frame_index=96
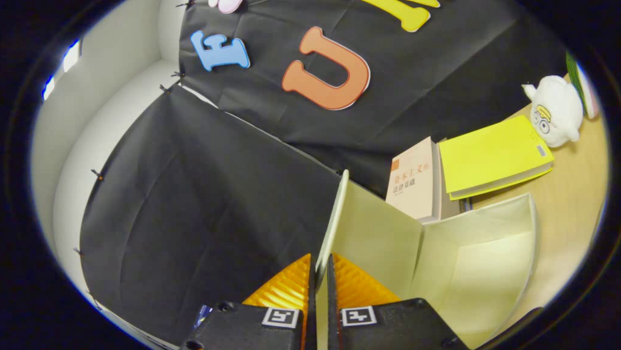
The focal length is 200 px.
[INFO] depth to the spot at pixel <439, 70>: 0.391 meters
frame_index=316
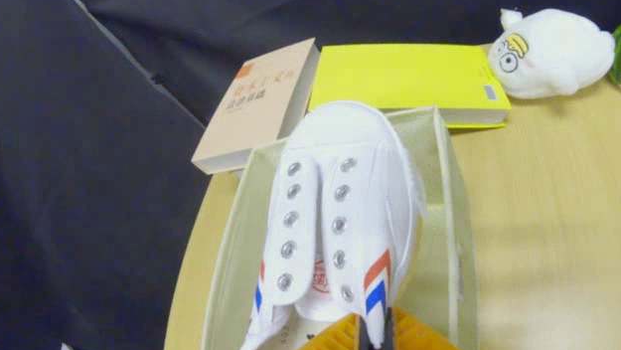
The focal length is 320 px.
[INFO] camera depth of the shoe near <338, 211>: 0.153 meters
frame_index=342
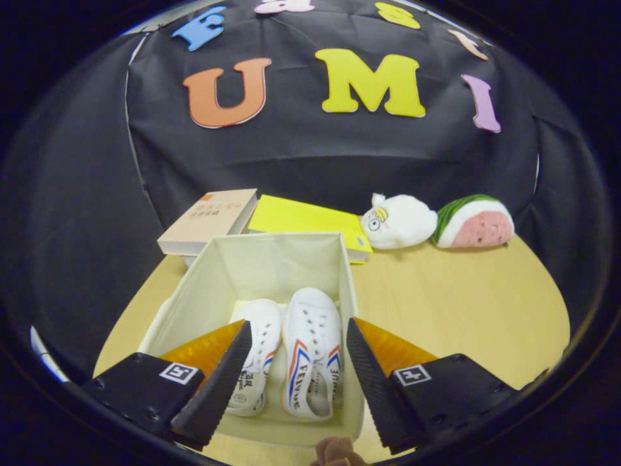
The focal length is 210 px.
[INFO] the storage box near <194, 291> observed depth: 0.204 meters
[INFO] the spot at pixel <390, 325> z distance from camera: 0.281 meters
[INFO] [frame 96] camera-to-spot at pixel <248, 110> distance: 0.838 meters
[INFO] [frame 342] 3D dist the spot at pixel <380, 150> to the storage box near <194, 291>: 0.653 meters
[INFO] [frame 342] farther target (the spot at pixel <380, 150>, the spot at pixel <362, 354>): The spot at pixel <380, 150>
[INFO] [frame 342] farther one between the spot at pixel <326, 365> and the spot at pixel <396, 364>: The spot at pixel <326, 365>
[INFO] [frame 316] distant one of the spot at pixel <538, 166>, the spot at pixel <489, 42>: The spot at pixel <489, 42>
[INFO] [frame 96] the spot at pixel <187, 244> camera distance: 0.702 meters
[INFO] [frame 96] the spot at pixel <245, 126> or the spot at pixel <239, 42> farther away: The spot at pixel <245, 126>
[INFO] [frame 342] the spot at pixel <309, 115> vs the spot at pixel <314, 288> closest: The spot at pixel <314, 288>
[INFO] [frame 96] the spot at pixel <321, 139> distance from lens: 0.820 meters
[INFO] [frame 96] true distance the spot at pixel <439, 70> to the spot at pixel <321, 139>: 0.567 meters
